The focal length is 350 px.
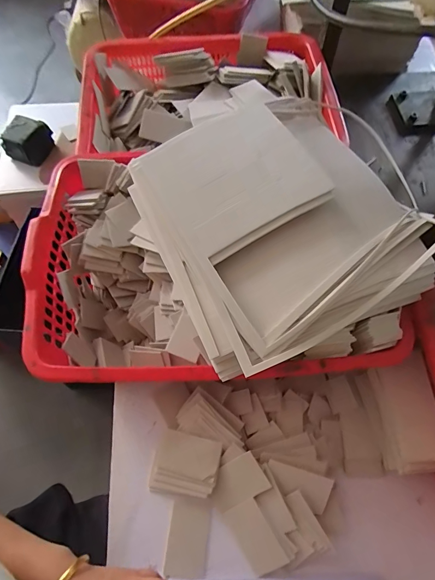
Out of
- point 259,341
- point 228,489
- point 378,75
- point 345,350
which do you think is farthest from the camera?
point 378,75

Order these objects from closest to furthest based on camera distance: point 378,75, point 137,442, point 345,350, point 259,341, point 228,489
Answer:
point 259,341 < point 345,350 < point 228,489 < point 137,442 < point 378,75

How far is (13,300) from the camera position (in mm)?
804

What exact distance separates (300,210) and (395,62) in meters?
0.703

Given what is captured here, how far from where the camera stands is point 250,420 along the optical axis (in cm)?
50.5

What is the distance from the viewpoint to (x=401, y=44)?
83.7cm

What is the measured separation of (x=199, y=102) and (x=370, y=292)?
0.531 m

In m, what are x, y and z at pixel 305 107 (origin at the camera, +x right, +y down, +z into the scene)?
(0.121, -0.246, 0.515)

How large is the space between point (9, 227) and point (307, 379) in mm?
1384

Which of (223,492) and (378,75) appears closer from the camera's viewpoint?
(223,492)

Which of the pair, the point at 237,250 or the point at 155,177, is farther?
the point at 155,177

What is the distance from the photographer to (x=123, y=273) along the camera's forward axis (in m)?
0.525

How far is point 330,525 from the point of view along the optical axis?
1.436 ft

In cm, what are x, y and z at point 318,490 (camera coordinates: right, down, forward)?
(13.4, 26.7, 44.2)

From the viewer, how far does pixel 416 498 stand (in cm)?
48.2

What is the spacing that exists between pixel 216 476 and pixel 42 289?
33.8 centimetres

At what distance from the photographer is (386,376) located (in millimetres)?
487

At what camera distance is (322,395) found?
1.741 ft

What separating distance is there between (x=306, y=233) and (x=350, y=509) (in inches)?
17.34

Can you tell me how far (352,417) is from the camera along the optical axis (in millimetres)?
504

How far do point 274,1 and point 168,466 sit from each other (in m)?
1.318

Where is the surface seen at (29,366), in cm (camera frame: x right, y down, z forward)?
(-21.2, 8.8, 39.1)
